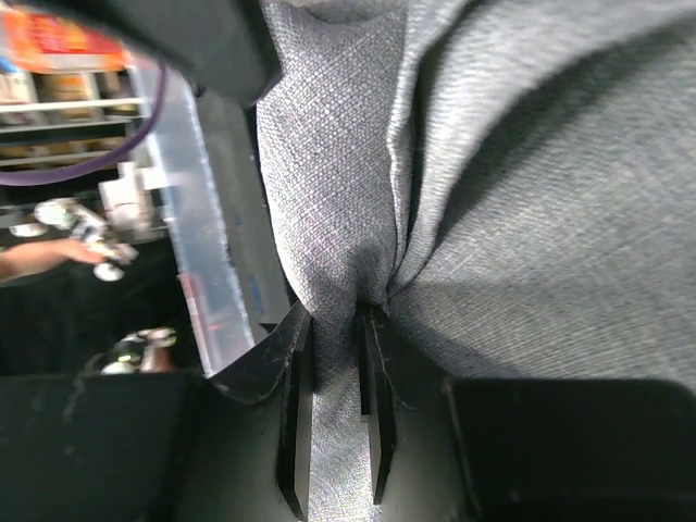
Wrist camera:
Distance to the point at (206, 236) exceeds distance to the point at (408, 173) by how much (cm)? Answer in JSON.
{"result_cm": 31.7}
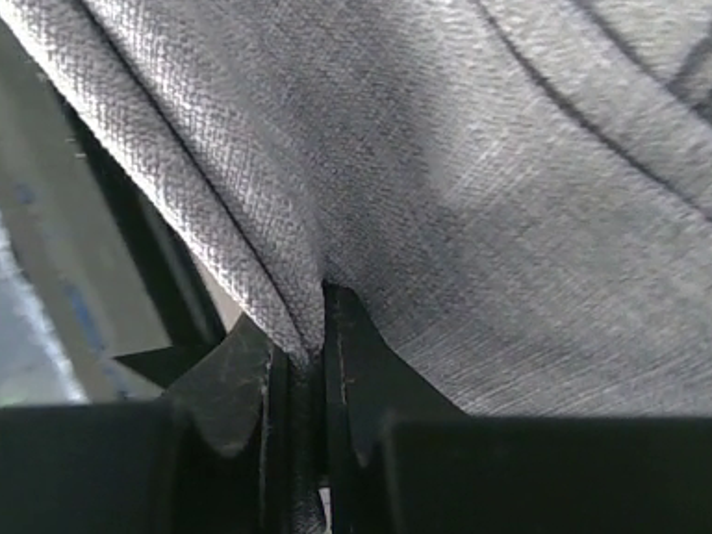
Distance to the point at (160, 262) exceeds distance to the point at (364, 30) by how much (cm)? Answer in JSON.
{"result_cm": 12.5}
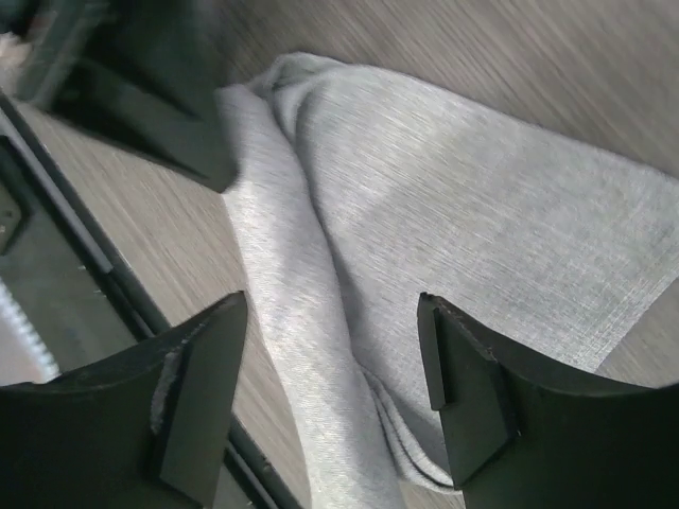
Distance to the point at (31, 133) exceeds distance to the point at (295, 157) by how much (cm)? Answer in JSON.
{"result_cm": 8.2}
